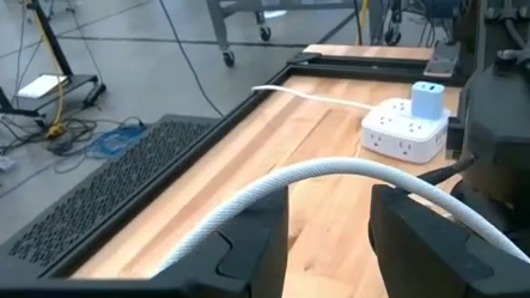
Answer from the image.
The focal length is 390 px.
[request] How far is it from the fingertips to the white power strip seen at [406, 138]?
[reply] roughly 44.8 centimeters
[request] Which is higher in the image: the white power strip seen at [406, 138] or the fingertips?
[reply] the white power strip seen at [406, 138]
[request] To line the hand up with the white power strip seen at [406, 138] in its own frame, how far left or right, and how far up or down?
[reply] right: 13.9 centimeters; down: 12.7 centimeters
